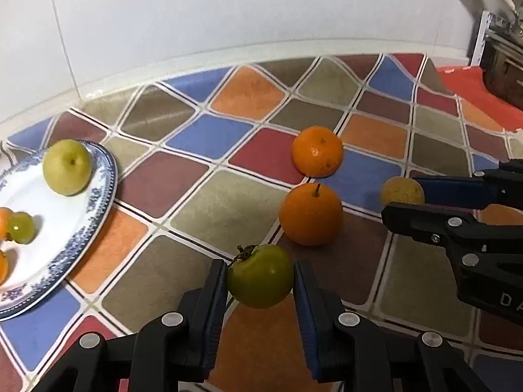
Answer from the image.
**To keep the green persimmon-like fruit at pixel (260, 275) from colliding with the smaller green fruit at pixel (20, 227), which sideways direction in the image should it not be moved, right or left?**
left

**Answer true or false: the green persimmon-like fruit at pixel (260, 275) is to the right of the yellow-green apple.**
true

**Is more or less of the yellow-green apple found on the photo's right half than on its left half?**
less

**If you guide a person facing the camera toward the blue-rimmed white plate at pixel (99, 200) by clock directions, with 12 straight ahead, is it closer to 3 o'clock or 9 o'clock?**
3 o'clock

